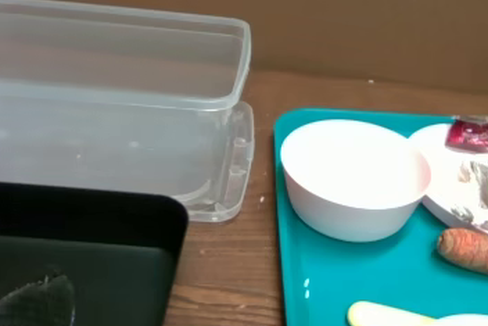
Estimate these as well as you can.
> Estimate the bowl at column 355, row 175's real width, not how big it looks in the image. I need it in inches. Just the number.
4.6
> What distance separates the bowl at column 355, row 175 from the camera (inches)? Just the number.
15.5
